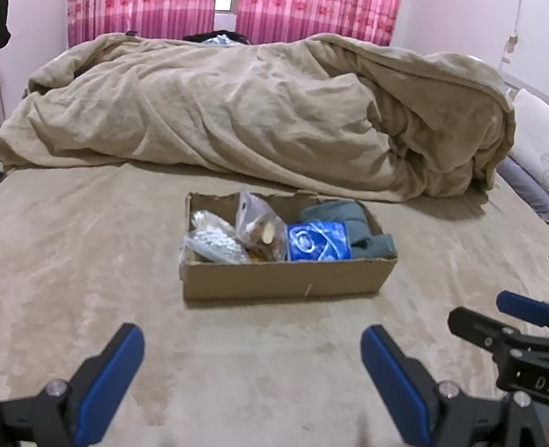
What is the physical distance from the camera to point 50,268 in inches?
11.72

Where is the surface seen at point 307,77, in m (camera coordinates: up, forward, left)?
(0.344, 0.625, -0.082)

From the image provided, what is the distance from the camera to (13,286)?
259mm

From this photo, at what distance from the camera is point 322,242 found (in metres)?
0.337

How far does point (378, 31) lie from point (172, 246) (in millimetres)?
3045

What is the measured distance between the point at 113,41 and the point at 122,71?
0.686 feet

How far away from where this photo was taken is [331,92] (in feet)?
1.671

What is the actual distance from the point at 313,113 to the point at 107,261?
409 millimetres

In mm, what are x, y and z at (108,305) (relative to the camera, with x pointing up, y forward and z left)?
(-90, 283, 187)

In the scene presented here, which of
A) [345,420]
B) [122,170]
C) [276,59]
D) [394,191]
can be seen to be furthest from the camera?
[276,59]

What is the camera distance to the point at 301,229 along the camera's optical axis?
0.344m

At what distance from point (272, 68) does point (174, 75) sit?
0.234 m

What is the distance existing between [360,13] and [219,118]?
2.690 metres

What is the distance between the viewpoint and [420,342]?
328 millimetres

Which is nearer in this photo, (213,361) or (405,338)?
(213,361)

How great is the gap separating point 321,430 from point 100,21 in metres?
3.049

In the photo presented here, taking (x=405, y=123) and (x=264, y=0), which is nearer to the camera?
(x=405, y=123)

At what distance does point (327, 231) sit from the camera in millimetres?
342

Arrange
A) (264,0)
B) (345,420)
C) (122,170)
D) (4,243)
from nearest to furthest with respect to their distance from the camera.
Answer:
(345,420), (4,243), (122,170), (264,0)

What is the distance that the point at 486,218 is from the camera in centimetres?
67.2

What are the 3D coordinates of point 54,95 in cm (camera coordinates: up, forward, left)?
(29.1, 45.2, 46.0)

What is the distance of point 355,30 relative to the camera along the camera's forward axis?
2324 mm

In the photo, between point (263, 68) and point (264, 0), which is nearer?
point (263, 68)
